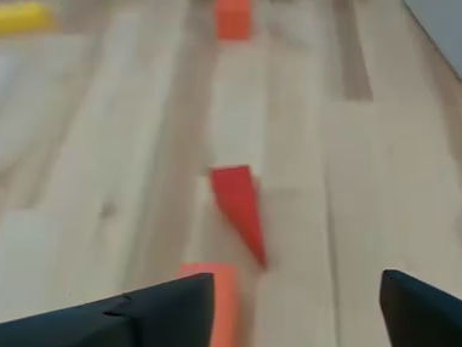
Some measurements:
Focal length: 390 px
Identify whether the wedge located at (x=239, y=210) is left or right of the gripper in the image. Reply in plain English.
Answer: To center on the wedge located at (x=239, y=210), the arm must translate left.
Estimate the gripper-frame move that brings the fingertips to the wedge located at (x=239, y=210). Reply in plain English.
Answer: In the end effector's own frame, reaching the wedge located at (x=239, y=210) takes a move of 2.4 cm to the left, 2.1 cm down and 13.1 cm forward.
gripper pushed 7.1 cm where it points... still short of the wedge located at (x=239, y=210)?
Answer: Yep.
